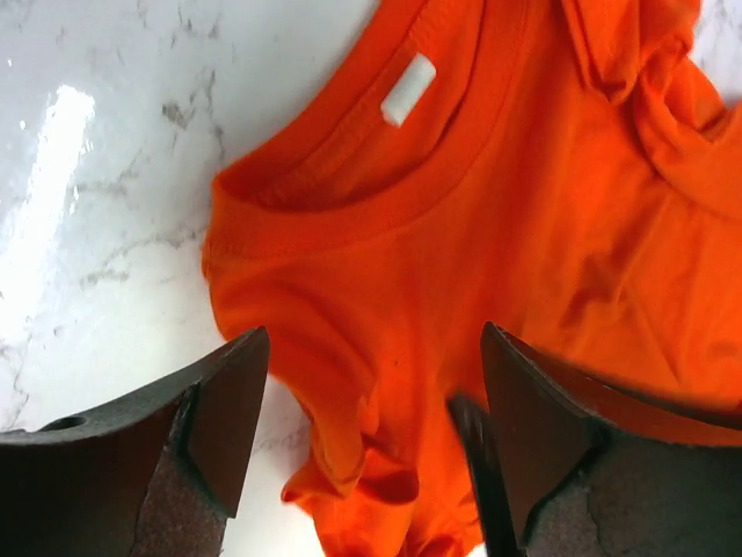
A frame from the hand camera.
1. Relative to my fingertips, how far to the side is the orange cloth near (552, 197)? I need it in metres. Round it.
Right 0.09 metres
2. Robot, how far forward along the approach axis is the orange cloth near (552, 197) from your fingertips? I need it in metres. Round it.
0.09 metres
